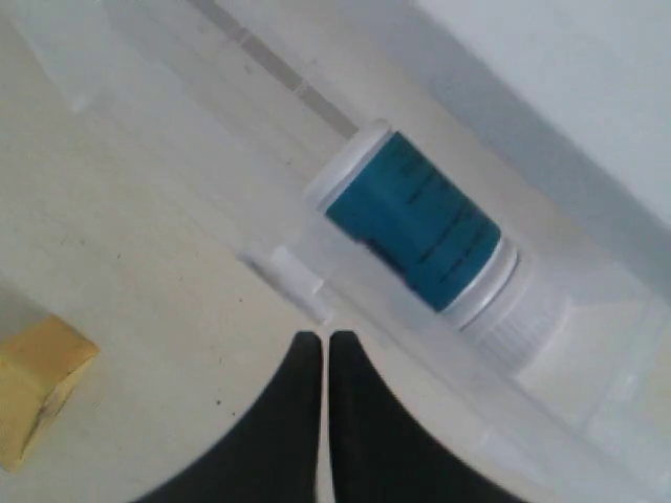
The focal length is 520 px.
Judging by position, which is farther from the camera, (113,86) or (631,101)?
(113,86)

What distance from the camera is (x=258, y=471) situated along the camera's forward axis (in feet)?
0.214

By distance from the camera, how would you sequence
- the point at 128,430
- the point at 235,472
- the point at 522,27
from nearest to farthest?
1. the point at 235,472
2. the point at 522,27
3. the point at 128,430

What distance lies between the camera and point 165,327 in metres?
0.296

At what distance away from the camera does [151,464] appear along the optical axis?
0.281m

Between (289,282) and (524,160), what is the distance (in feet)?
0.740

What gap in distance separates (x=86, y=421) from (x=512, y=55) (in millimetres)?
283

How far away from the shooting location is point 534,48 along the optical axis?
93 millimetres

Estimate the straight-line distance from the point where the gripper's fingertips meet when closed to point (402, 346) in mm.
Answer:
208

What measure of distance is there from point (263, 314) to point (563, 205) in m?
0.227

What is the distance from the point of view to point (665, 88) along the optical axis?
0.097 meters

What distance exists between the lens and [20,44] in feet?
1.024

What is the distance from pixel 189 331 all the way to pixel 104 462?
0.078 metres

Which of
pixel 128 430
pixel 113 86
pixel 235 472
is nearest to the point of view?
pixel 235 472

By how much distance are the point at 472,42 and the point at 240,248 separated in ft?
0.786

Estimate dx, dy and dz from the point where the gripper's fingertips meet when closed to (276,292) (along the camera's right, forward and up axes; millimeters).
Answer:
(-34, 192, -7)

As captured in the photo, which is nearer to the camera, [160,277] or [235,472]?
[235,472]

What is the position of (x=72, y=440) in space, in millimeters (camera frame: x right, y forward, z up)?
(-138, 276, -112)

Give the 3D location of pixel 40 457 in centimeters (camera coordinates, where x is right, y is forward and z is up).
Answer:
(-15.3, 27.2, -11.9)

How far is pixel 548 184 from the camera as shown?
0.105 m

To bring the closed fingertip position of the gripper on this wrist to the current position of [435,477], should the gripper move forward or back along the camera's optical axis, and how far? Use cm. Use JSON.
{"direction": "back", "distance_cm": 5.6}

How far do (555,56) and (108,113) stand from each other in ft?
0.925

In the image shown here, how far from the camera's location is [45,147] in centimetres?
30.3

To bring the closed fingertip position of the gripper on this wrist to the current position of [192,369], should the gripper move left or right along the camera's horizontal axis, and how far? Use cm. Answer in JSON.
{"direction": "left", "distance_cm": 8.0}

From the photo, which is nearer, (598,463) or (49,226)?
(49,226)

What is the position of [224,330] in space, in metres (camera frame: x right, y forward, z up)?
(-0.064, 0.302, -0.059)

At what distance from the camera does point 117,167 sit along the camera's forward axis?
1.009ft
